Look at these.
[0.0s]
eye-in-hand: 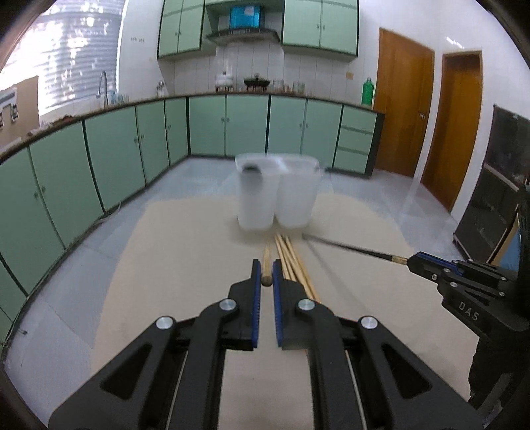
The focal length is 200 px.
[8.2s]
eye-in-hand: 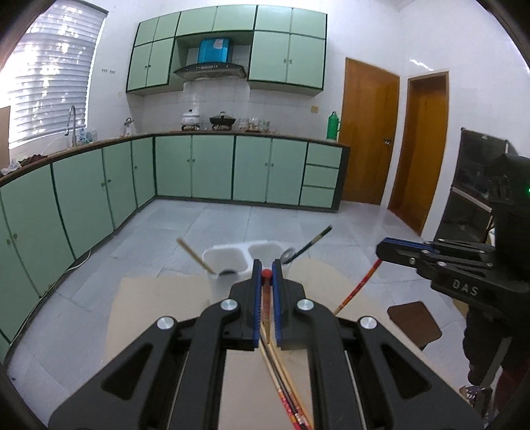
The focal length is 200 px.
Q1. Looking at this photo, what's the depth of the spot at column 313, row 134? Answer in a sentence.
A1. The spot at column 313, row 134 is at a depth of 2.39 m.

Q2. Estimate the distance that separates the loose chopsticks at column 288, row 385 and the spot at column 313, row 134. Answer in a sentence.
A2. The distance of the loose chopsticks at column 288, row 385 from the spot at column 313, row 134 is about 2.58 m.

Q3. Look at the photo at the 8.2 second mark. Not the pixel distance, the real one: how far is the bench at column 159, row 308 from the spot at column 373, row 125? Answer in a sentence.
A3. The bench at column 159, row 308 and the spot at column 373, row 125 sit about 2.93 m from each other.

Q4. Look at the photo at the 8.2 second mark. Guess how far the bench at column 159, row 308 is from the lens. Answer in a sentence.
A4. Seen from the camera, the bench at column 159, row 308 lies at a depth of 0.34 m.

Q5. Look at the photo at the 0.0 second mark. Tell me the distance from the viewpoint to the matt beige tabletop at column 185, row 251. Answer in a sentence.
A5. By my estimate, the matt beige tabletop at column 185, row 251 is 0.32 m from the camera.

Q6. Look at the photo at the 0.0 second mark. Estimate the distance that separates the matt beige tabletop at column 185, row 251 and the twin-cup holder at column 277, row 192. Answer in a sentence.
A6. The actual distance between the matt beige tabletop at column 185, row 251 and the twin-cup holder at column 277, row 192 is close to 0.18 m.

